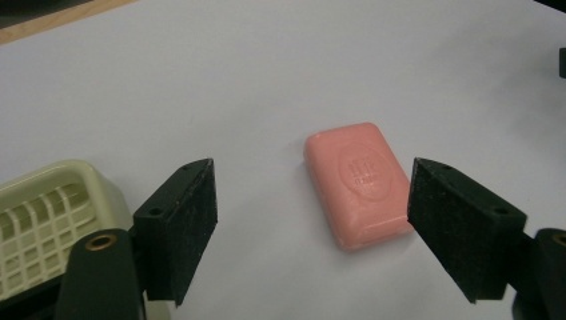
the soap dish at (51, 223) depth estimate (centimetres): 16.7
the soap bar at (359, 184) end-to-end length (centimetres): 7.6
distance from camera to the soap bar at (359, 184) (centimetres): 17.1
